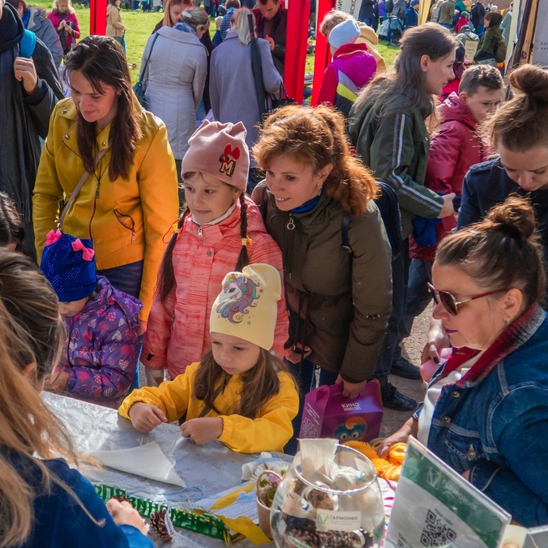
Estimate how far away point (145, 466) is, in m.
2.051
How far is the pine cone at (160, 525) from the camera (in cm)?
177.7
